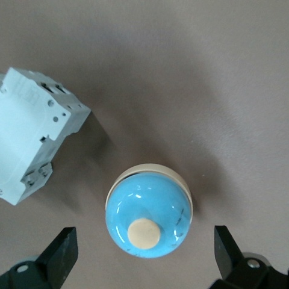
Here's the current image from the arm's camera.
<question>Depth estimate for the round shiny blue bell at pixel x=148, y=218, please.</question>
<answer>0.142m</answer>
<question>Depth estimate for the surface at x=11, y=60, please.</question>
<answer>0.169m</answer>
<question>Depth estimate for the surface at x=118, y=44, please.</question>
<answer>0.159m</answer>
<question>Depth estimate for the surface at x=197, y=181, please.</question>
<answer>0.172m</answer>
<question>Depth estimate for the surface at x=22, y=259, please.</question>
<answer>0.201m</answer>
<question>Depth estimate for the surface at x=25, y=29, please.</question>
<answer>0.164m</answer>
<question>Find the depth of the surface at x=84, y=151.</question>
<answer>0.177m</answer>
